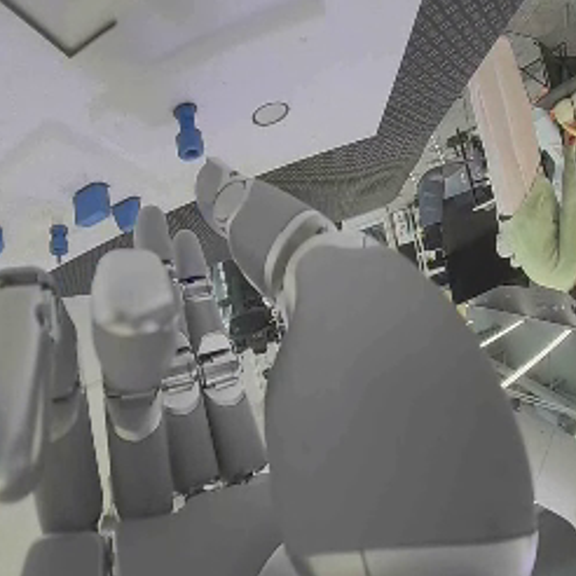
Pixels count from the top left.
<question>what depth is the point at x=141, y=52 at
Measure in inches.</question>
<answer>Looks like 3.8 in.</answer>
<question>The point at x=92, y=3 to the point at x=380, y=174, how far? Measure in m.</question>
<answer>I get 0.377 m.</answer>
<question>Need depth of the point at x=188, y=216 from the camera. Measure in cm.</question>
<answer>It's 31.9 cm away.</answer>
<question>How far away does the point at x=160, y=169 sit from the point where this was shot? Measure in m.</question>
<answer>I'd estimate 0.191 m.</answer>
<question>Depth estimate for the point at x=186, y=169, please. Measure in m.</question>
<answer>The point at x=186, y=169 sits about 0.205 m away.</answer>
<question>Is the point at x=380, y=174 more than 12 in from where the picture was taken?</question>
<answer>Yes</answer>
